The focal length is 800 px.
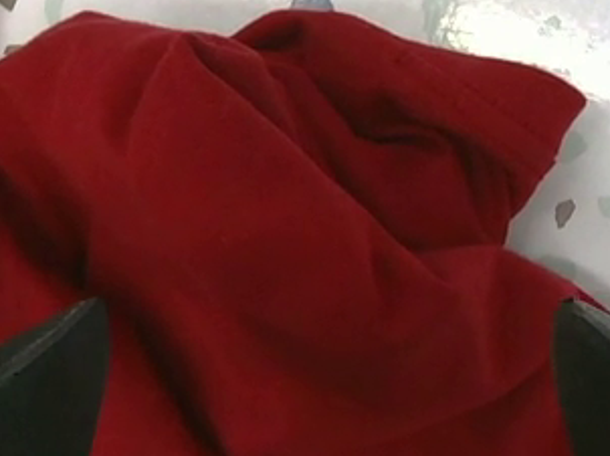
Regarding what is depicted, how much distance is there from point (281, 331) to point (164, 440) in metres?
0.05

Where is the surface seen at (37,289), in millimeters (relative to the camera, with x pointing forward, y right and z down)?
(201, -67, 15)

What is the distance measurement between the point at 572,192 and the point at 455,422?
3.09 inches

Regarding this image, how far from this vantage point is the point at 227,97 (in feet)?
0.53

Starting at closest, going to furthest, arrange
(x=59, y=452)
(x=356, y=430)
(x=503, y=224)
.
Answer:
(x=59, y=452)
(x=356, y=430)
(x=503, y=224)

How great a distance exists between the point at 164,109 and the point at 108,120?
0.61 inches

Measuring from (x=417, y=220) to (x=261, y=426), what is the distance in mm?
66

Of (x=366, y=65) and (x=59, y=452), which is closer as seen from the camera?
(x=59, y=452)

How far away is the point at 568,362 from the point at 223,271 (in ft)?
0.24

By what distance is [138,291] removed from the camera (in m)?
0.20

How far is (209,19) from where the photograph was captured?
24.9 centimetres

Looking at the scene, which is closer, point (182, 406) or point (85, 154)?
point (85, 154)

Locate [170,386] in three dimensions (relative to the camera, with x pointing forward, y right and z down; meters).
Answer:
(0.205, -0.034, 0.041)

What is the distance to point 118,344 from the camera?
201 millimetres

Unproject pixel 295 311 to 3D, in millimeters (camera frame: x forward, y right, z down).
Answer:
(172, -2, 18)

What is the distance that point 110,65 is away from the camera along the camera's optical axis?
0.18 metres

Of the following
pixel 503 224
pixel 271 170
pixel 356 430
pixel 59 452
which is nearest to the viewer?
pixel 59 452

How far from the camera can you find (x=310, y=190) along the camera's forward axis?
0.543 ft

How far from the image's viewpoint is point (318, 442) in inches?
7.67

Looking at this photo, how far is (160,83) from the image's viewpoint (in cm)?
16.5

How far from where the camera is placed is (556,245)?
23.1cm

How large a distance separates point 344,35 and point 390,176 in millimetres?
39

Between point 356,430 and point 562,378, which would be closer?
point 562,378
